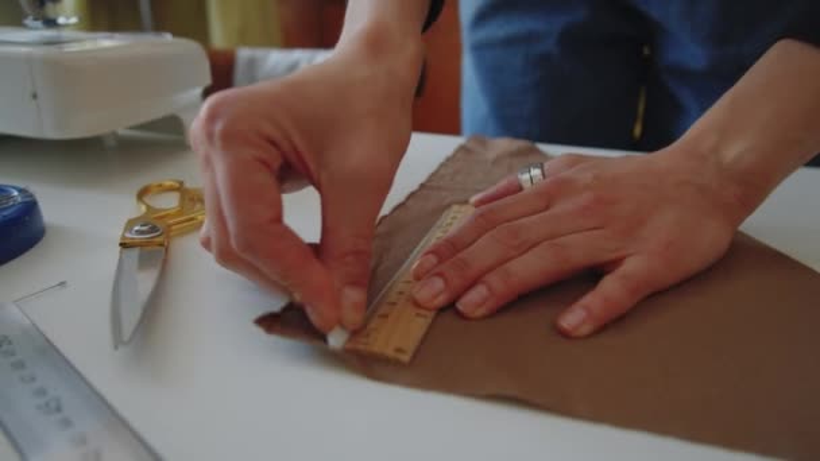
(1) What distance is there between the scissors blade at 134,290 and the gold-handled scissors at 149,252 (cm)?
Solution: roughly 5.6 cm
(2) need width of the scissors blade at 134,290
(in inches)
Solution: It measures about 1.0 in.
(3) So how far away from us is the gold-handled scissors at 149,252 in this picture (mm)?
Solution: 578 mm from the camera.
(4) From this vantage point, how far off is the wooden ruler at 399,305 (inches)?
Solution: The wooden ruler at 399,305 sits about 20.6 in away.
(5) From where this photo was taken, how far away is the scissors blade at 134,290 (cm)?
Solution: 52.8 cm, roughly.
